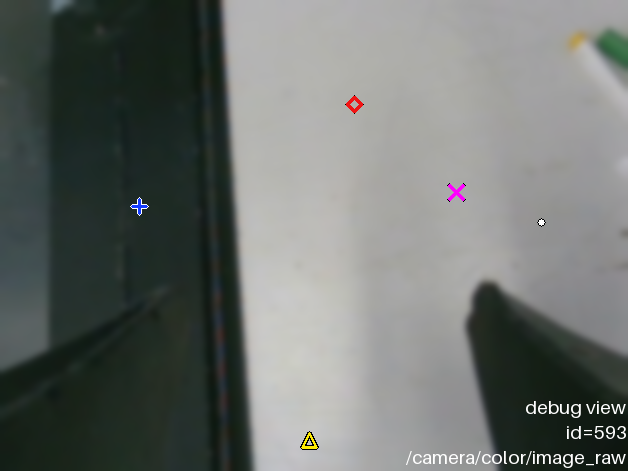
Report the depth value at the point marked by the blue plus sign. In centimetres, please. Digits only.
42.1
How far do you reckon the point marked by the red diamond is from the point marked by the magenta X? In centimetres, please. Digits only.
8.9
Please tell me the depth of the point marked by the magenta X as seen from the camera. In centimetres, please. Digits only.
34.6
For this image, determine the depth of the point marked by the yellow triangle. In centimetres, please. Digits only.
35.6
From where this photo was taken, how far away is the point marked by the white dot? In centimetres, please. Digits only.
32.7
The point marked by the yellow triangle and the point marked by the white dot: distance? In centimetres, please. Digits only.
19.0
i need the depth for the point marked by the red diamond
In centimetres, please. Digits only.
37.6
